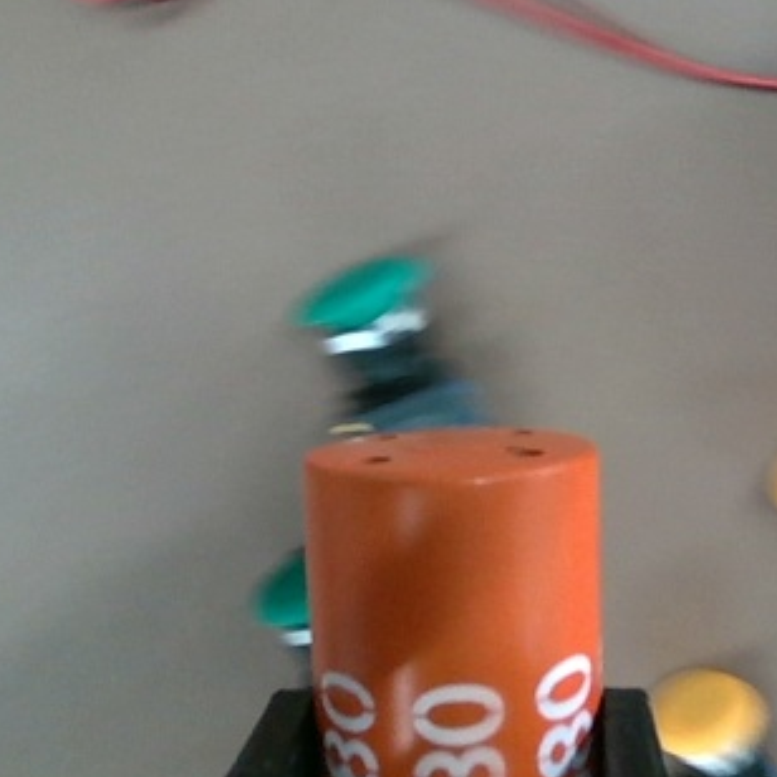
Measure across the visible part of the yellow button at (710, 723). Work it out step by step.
Real size ≈ 3.1 cm
Edge pixels: (710, 669), (710, 755)
Apparent size = 755 − 669 = 86 px
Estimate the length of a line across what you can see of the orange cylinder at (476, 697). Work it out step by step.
Real size ≈ 4.1 cm
Edge pixels: (318, 701), (601, 695)
Apparent size = √((601 − 318)² + (701 − 695)²) = 283 px
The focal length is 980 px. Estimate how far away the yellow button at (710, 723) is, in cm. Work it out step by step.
Depth = focal length × real size ÷ apparent size = 980 × 3.1 ÷ 86 = 35.3 cm
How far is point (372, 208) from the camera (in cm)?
30.7
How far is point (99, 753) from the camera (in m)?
0.347
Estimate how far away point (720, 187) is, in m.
0.317
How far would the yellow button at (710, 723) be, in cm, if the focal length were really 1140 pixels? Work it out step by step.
Depth = focal length × real size ÷ apparent size = 1140 × 3.1 ÷ 86 = 41.1 cm
